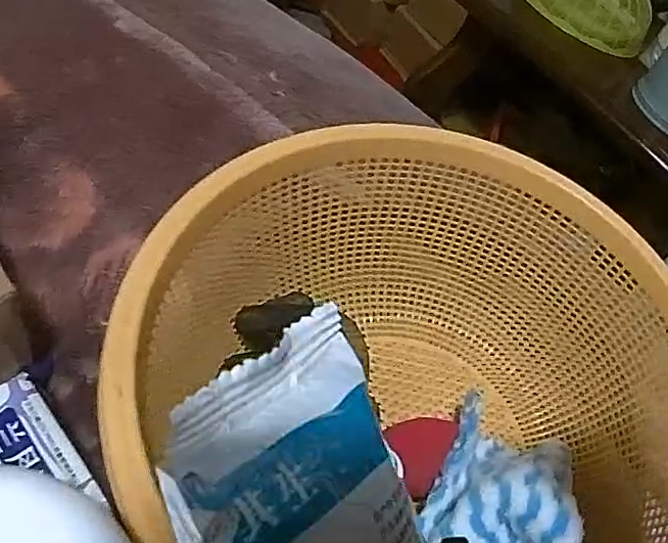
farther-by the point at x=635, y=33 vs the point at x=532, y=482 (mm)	721
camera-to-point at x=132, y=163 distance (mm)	399
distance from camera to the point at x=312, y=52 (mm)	533
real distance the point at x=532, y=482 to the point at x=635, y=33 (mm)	991
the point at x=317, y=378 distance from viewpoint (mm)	100
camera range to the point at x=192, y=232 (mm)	261
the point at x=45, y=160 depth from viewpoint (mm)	394
